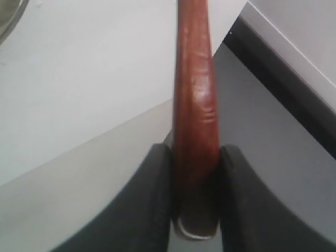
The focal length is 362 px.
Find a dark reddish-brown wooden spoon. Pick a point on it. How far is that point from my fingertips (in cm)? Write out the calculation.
Where the fingertips would meet: at (199, 193), depth ≈ 12.0 cm
Dark reddish-brown wooden spoon: at (194, 64), depth ≈ 11.7 cm
Ahead = object depth − fingertip depth = 11.7 − 12.0 = -0.3 cm
Right of the fingertips ≈ -0.2 cm
Down from the fingertips ≈ -4.3 cm
Straight-line distance = √(ahead² + right² + down²) = √((-0.3)² + (-0.2)² + (-4.3)²) = 4.3 cm
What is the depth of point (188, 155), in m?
0.113
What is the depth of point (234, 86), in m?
1.038
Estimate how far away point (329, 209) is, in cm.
91.3
